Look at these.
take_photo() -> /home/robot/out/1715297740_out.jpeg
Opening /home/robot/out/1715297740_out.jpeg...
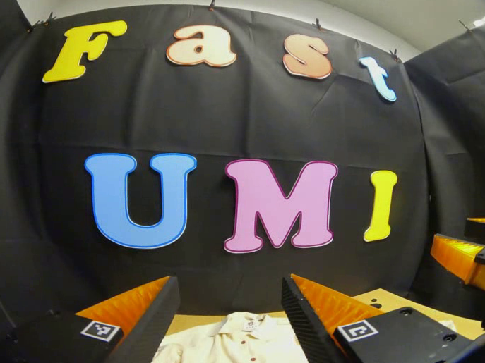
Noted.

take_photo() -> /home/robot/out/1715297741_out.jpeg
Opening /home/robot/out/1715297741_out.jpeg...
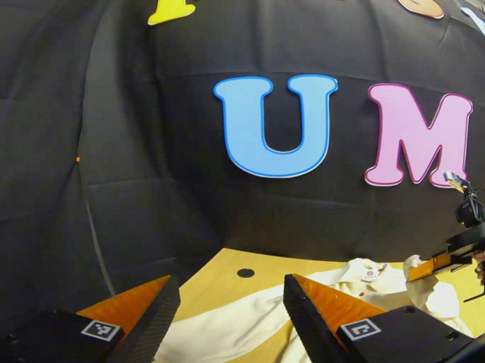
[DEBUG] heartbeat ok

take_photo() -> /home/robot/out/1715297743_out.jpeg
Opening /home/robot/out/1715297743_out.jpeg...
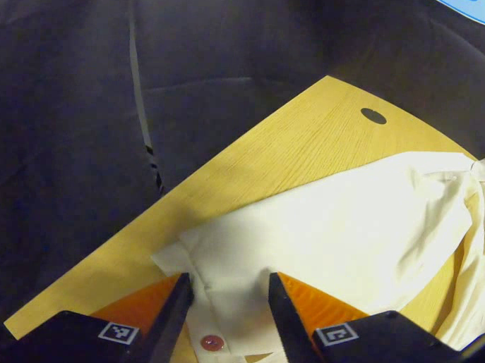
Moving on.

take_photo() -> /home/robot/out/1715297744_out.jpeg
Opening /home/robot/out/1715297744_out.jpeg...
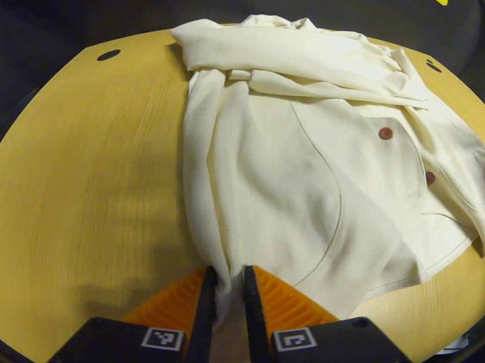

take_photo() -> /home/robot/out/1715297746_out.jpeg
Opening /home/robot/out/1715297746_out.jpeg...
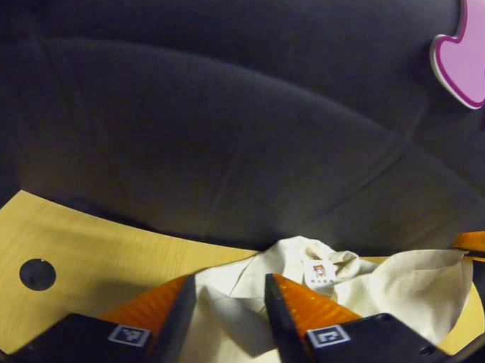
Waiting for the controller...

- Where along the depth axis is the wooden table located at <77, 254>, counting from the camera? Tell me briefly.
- Estimated at 8.8 inches.
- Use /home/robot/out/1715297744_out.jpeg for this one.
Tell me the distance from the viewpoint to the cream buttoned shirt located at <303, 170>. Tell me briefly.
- Around 6.9 inches.
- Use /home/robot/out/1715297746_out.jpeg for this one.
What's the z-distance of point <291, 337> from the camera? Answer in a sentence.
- It's roughly 2.6 inches from the lens.
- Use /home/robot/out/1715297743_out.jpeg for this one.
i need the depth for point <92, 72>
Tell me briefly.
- Close to 12.8 inches.
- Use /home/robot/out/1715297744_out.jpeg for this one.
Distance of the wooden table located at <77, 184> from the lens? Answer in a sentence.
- That's 7.2 inches.
